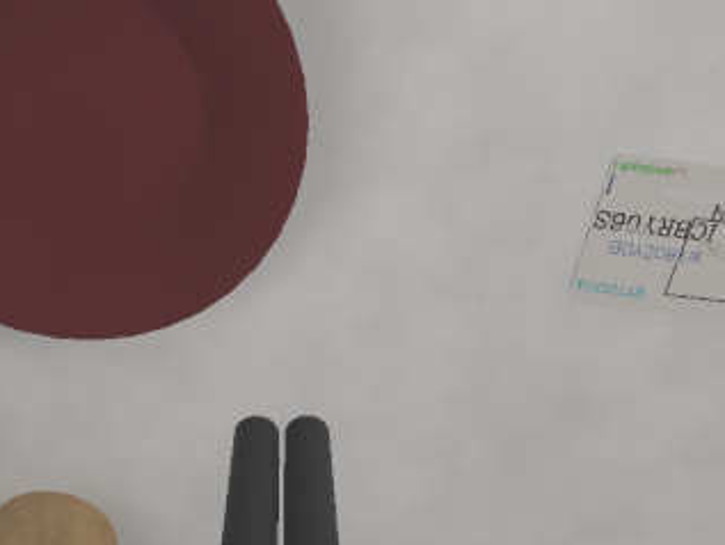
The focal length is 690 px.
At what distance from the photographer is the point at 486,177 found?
228mm

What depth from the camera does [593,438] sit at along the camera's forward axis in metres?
0.28

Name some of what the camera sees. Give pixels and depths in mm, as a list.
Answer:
- plate (56,90): 196 mm

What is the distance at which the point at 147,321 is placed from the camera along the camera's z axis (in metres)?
0.22

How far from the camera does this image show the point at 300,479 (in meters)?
0.11

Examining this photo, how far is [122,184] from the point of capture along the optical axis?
0.21 metres

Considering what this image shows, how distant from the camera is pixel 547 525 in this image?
0.30 meters
